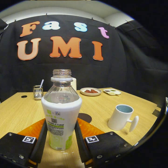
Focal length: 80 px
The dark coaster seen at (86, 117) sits 296 mm from the camera.
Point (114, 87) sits 1075 mm from the camera.
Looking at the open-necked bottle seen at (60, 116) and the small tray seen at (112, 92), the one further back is the small tray.
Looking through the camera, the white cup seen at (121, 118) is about 205 mm away.
